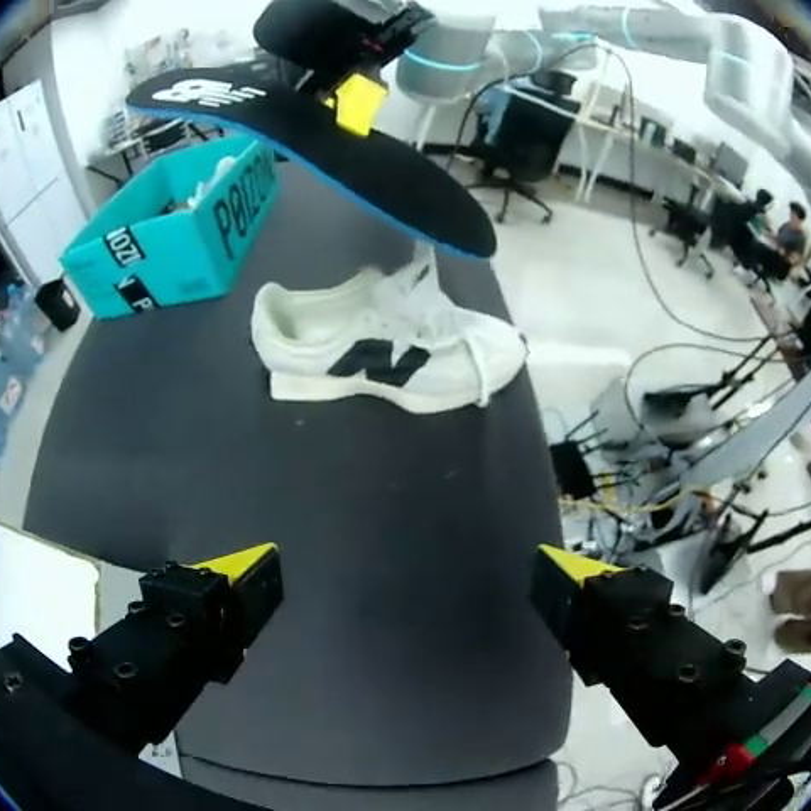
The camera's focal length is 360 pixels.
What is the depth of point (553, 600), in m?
0.091
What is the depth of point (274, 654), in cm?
24.8
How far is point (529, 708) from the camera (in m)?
0.233
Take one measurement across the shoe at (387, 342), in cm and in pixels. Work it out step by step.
Actual size ~ 24.0 cm
Edge pixels: (271, 372), (490, 316)
Size in the image = sqrt((490 - 271)**2 + (372 - 316)**2) = 226 px
